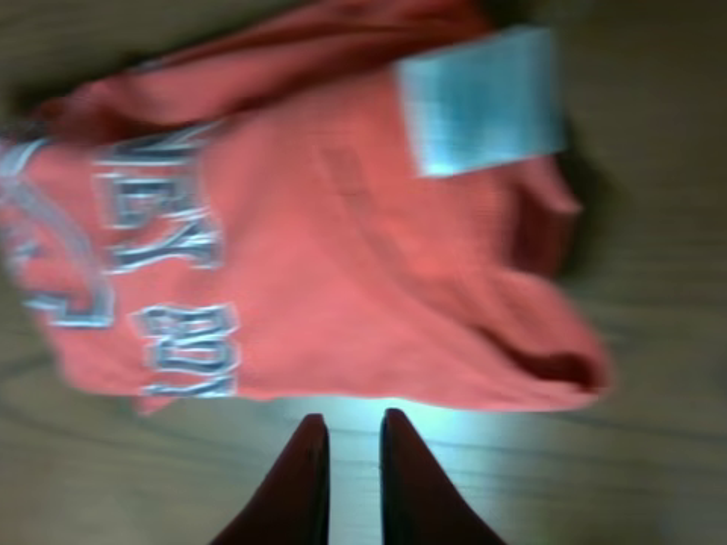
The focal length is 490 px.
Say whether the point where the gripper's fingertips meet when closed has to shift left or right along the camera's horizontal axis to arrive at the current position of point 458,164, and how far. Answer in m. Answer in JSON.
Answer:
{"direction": "right", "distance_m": 0.031}

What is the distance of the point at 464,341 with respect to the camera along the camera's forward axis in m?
0.178

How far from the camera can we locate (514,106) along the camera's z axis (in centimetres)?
14.6

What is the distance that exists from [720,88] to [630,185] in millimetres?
44

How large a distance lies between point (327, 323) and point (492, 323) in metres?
0.060

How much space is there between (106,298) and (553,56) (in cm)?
20.1

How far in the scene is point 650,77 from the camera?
0.602ft

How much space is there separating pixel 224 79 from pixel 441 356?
0.438ft

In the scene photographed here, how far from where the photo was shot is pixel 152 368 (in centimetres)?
21.2

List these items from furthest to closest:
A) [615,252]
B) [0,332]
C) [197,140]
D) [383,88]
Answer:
1. [0,332]
2. [615,252]
3. [197,140]
4. [383,88]

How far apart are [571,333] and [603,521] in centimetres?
14.3

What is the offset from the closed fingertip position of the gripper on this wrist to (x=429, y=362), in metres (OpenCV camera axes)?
(0.027, -0.001, 0.091)

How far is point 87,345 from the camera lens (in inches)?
8.50

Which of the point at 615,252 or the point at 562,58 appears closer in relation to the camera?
the point at 562,58

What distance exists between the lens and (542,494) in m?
0.263

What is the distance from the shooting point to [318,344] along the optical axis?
19.0 centimetres

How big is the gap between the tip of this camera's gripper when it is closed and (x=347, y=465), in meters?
0.196

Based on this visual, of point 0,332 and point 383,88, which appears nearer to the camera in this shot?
point 383,88

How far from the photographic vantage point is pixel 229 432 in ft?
0.925

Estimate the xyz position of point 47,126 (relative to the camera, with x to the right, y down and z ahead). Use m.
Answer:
(-0.127, -0.059, 0.193)

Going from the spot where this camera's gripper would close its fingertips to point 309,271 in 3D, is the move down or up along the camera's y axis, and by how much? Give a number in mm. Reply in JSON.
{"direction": "up", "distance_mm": 35}

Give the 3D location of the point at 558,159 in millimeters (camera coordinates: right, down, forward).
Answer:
(78, -45, 199)

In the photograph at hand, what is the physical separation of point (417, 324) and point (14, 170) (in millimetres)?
169

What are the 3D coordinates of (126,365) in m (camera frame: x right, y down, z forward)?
(-0.105, 0.041, 0.215)

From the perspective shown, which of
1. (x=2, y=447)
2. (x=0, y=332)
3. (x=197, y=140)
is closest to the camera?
(x=197, y=140)

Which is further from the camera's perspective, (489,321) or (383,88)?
(489,321)

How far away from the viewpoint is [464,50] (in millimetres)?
141
